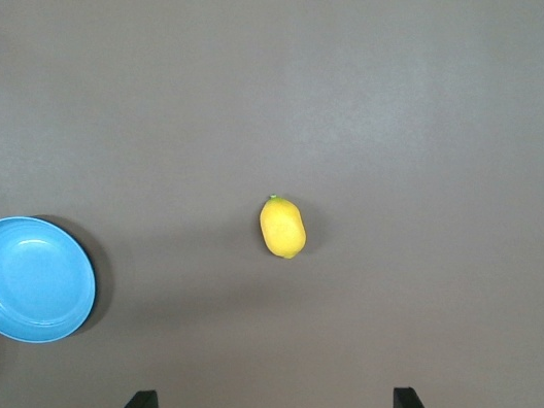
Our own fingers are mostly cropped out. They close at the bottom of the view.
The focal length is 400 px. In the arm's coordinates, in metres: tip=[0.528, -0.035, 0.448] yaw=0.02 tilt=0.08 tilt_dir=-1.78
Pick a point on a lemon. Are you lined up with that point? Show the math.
Lemon: at (281, 222)
Going straight down, the gripper lands at: (298, 235)
Gap right in the image ~ -0.022 m
Gap up in the image ~ 0.019 m
Image right, in the arm's axes = (cos(yaw), sin(yaw)) = (cos(0.02), sin(0.02)) = (1.000, 0.020)
Image up, in the arm's axes = (-sin(yaw), cos(yaw)) = (-0.020, 1.000)
Move = gap right * image right + gap up * image up = -0.022 * (1.000, 0.020) + 0.019 * (-0.020, 1.000) = (-0.022, 0.019) m
Target = tip + move = (0.528, -0.035) + (-0.022, 0.019) = (0.506, -0.016) m
Length of the move = sqrt((-0.022)**2 + 0.019**2) = 0.029 m
Lined up (within 0.02 m)? 0.029 >= 0.02, so no
